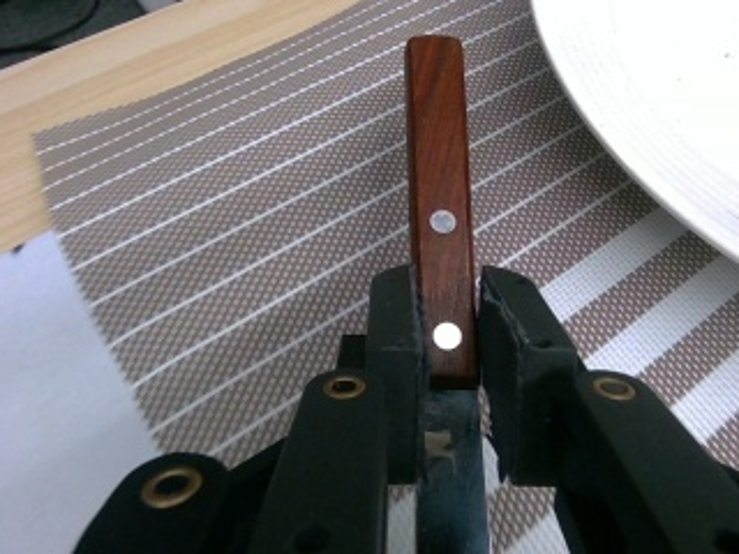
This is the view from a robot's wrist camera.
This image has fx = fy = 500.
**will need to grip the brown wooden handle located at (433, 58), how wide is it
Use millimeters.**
Around 12 mm

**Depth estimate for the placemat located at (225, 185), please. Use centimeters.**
Around 15.1 cm

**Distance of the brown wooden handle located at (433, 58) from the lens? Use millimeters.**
Around 112 mm

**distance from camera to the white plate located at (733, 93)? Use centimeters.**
Around 16.9 cm

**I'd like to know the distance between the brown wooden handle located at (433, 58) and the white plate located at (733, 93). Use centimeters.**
Around 12.0 cm

